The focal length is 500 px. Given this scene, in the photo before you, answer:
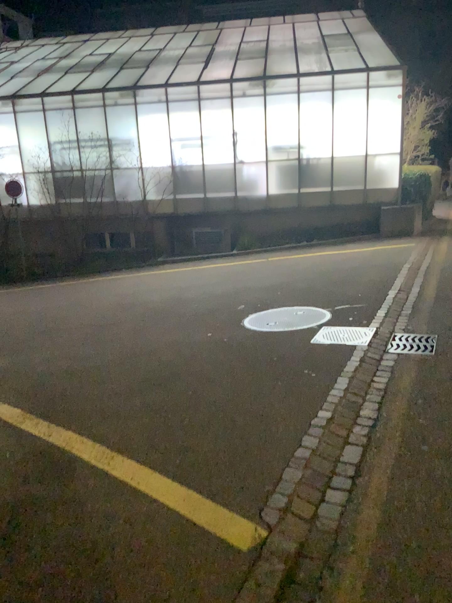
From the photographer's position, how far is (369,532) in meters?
2.16

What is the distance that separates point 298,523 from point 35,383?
9.40 feet

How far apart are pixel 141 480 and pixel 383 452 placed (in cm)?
132

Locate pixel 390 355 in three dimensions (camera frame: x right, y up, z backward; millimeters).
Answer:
(1384, -507, -4191)

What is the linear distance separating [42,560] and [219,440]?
1162 millimetres

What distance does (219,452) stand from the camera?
2824 millimetres

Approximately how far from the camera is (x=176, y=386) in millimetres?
3887

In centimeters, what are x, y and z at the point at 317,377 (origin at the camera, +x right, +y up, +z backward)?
(70, -62, -379)

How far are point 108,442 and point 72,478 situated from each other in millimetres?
397

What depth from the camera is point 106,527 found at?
225 centimetres

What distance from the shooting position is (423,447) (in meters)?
2.77

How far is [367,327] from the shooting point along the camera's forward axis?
16.0ft

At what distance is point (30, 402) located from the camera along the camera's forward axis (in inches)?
152

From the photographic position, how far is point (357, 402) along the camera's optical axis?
3352 millimetres

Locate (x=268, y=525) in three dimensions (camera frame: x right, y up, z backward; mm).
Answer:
(191, -1012, -2207)

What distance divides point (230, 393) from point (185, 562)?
1.67 m

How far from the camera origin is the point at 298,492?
2.44 m
